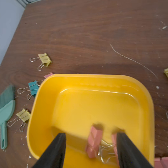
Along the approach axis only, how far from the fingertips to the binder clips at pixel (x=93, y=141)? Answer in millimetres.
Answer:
~81 mm.
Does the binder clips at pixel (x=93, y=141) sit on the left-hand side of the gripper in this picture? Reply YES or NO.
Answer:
NO.
